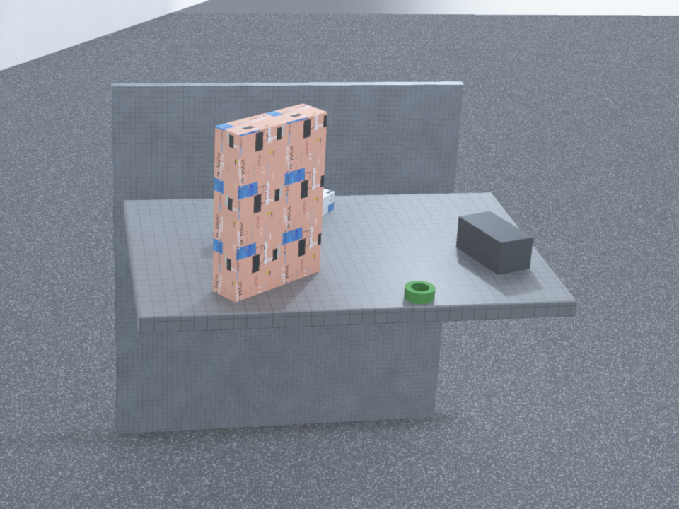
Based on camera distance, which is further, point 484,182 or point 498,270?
point 484,182

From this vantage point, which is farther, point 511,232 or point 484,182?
point 484,182

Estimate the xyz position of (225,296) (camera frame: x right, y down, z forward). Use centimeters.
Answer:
(-18.8, 6.9, 228.6)

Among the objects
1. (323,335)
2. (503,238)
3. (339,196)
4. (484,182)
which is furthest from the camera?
(484,182)

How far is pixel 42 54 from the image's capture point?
604.1 cm

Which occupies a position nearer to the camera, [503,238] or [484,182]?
[503,238]

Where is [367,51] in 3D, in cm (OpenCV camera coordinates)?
(12.8, -93.1, 637.7)

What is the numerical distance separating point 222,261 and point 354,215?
0.45 m

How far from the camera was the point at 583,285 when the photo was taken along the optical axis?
4.10m

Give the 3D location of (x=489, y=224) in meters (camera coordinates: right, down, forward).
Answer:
(0.267, -0.054, 2.479)

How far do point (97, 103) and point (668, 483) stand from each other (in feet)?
10.17

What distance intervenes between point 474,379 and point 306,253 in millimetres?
1272

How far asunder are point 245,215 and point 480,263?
0.48 metres

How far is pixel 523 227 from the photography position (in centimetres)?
449.4

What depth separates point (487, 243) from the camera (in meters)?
2.44

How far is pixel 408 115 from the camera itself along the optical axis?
3.02 meters

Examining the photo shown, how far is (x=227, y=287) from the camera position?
2276 millimetres

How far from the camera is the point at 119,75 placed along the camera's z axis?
5.83 metres

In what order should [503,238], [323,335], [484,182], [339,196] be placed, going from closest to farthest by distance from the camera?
[503,238]
[339,196]
[323,335]
[484,182]

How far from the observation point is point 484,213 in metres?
2.52

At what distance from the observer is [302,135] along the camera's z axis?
226.2 centimetres

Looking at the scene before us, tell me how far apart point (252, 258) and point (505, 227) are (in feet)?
1.59

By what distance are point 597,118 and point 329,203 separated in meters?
3.18
